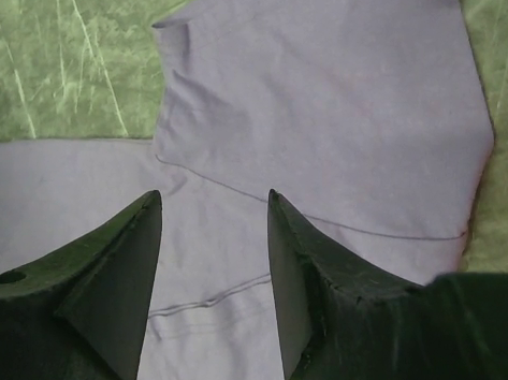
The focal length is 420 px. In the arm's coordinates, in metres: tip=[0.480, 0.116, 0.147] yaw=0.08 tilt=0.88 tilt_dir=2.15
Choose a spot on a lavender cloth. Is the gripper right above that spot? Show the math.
Lavender cloth: at (322, 82)
Where the gripper would land: (325, 154)
Offset right in the picture ≈ -0.003 m
Offset up in the picture ≈ 0.044 m
Picture right, in the arm's axes = (cos(yaw), sin(yaw)) = (cos(0.08), sin(0.08)) = (0.997, 0.080)
Picture up, in the arm's axes = (-sin(yaw), cos(yaw)) = (-0.080, 0.997)
Move = offset right × picture right + offset up × picture up = -0.003 × (0.997, 0.080) + 0.044 × (-0.080, 0.997) = (-0.007, 0.044) m
Target = tip + move = (0.480, 0.116) + (-0.007, 0.044) = (0.473, 0.160) m
Length of the move = √((-0.007)² + 0.044²) = 0.045 m
Lined up (within 0.02 m)? 0.045 ≥ 0.02, so no
